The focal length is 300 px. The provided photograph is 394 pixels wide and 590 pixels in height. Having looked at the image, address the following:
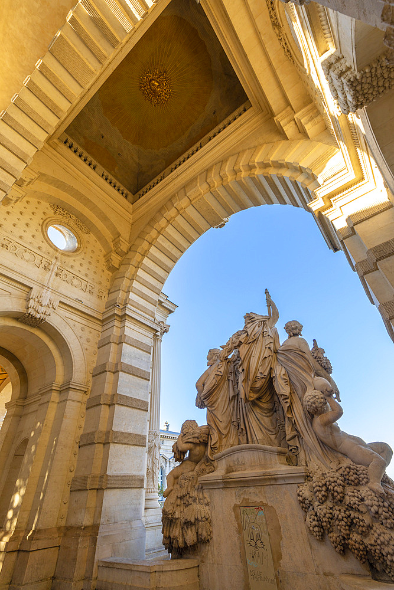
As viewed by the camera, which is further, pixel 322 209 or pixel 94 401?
pixel 94 401

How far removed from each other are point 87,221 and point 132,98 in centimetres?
422

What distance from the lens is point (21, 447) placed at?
6.97 m

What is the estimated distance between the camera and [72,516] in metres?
5.77

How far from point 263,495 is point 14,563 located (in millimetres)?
4863

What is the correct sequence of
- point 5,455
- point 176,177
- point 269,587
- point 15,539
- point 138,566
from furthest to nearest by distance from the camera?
point 176,177
point 5,455
point 15,539
point 138,566
point 269,587

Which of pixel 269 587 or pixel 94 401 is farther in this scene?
pixel 94 401

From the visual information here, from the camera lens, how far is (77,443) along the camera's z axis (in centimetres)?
659

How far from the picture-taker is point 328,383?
4.04 metres

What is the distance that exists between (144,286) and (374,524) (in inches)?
276

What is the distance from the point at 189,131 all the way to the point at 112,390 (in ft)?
27.1

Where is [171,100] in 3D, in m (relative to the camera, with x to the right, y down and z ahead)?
(-0.81, -6.19, 9.47)

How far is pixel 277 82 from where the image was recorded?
6797 mm

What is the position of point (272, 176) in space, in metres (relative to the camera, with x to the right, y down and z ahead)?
(1.79, -2.80, 7.05)

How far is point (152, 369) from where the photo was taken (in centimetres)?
949

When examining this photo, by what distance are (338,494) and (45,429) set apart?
5.98 m

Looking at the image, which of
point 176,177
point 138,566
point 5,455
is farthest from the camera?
point 176,177

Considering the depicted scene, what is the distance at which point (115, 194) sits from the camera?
9.84 meters

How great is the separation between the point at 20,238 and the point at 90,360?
11.0 ft

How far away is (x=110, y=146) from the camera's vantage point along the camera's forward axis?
9836 mm

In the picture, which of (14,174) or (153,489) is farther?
(153,489)

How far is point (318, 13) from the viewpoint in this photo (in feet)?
10.4

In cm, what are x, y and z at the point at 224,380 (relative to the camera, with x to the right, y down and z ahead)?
(51, 158, 549)
